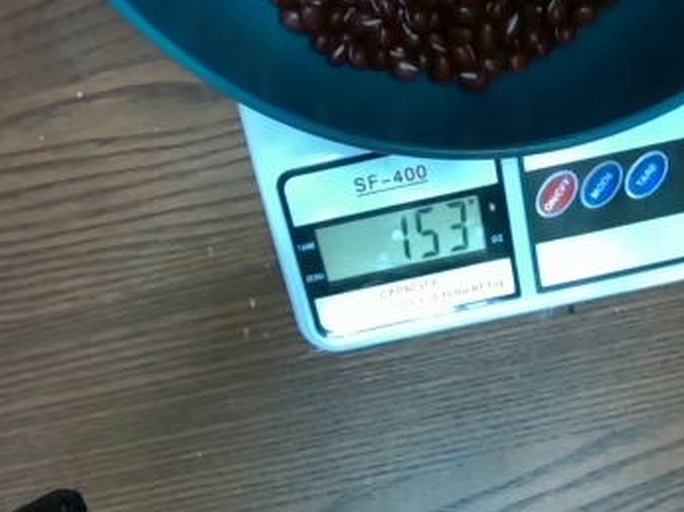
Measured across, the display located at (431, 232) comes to 0.7 in.
